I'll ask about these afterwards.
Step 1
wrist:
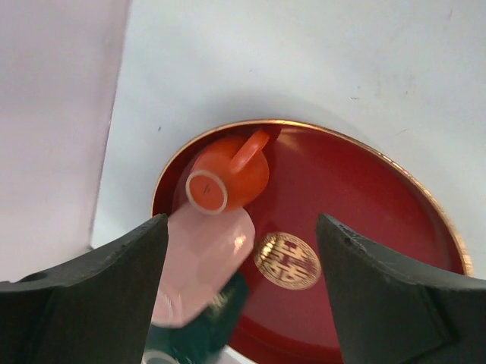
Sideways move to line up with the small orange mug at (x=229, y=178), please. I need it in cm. 1.1 left
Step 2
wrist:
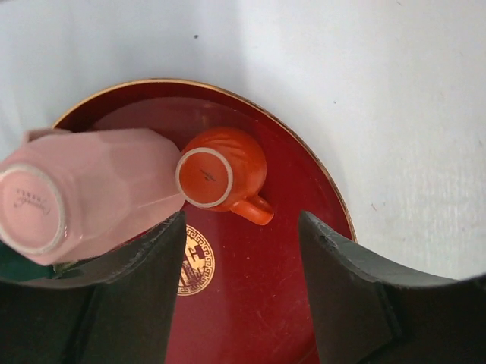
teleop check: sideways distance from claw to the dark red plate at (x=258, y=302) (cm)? 1.3 right
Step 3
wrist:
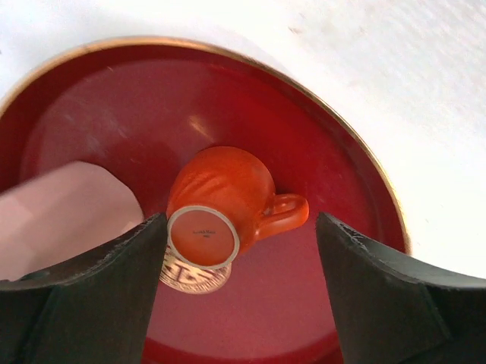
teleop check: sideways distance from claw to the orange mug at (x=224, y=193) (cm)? 0.9 left
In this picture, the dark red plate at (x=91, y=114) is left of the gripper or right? left
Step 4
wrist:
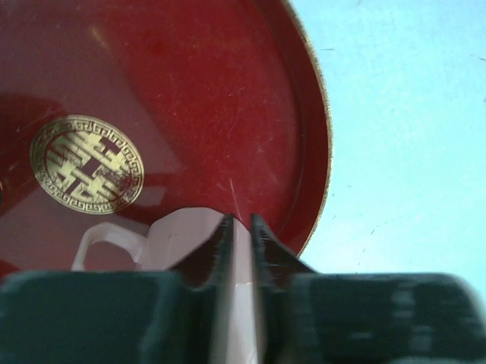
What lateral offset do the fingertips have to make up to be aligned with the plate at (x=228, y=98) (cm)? 0.8 left
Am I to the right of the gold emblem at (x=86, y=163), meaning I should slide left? Yes.
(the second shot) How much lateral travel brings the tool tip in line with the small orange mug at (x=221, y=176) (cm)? 1.3 left
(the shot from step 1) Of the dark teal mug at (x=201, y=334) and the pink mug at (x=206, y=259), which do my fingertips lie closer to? pink mug
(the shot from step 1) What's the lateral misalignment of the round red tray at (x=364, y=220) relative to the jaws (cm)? 10.1 right
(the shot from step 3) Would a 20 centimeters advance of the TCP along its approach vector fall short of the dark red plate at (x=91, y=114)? No.
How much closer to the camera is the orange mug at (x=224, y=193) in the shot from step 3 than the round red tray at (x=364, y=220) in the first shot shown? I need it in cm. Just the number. 9.7
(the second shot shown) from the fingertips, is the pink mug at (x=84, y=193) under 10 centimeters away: Yes.
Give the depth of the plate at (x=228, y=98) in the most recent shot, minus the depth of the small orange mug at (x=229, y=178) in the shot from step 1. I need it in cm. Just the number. -5.4
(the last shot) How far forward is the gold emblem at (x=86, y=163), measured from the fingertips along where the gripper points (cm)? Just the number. 5.0
